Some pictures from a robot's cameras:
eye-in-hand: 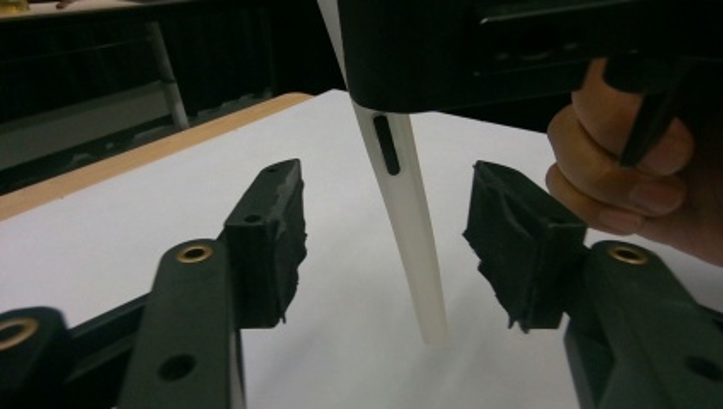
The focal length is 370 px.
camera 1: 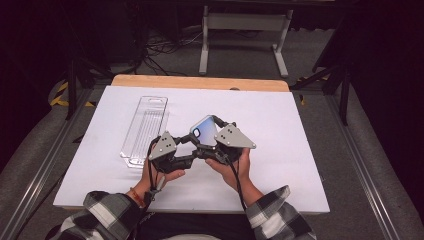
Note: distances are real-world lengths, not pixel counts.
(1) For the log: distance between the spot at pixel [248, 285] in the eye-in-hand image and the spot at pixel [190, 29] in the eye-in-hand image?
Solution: approx. 2324 mm
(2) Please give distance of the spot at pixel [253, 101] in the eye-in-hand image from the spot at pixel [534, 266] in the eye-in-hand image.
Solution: approx. 2581 mm
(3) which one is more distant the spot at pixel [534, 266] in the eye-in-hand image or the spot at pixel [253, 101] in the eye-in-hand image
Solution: the spot at pixel [253, 101] in the eye-in-hand image
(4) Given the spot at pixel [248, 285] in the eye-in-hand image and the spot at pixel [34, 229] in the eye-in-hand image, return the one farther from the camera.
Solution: the spot at pixel [34, 229] in the eye-in-hand image
